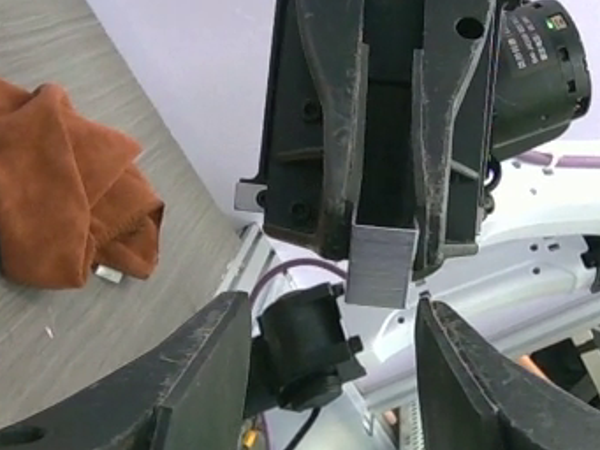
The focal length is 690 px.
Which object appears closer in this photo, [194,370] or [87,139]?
[194,370]

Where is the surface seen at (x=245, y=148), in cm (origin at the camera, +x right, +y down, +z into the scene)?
(-6.4, -9.1, 82.7)

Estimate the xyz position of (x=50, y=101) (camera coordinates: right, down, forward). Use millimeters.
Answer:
(-170, -84, 480)

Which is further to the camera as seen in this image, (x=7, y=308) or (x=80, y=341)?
(x=80, y=341)

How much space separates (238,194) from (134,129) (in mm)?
518

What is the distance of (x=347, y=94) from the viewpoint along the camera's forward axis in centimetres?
16.4

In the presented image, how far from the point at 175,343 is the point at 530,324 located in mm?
795

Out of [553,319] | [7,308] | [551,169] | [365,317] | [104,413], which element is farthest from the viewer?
[553,319]

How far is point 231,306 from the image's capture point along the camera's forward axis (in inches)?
5.22

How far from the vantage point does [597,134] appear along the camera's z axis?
752mm

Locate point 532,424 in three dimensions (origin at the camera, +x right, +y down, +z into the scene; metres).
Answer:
(0.027, 0.023, 0.077)

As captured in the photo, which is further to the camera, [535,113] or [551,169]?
[551,169]

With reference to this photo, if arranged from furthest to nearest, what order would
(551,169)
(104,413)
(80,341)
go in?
1. (80,341)
2. (551,169)
3. (104,413)

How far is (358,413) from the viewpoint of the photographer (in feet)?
2.938

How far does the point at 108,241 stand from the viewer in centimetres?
52.7

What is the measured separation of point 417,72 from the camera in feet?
0.561

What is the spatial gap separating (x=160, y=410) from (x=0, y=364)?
0.384m

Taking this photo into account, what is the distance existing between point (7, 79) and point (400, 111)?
44.9cm

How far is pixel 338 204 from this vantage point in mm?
143

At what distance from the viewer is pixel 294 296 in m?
0.555

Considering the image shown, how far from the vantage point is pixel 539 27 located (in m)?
0.281

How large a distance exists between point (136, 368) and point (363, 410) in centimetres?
85.7

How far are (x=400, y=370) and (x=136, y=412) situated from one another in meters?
0.868
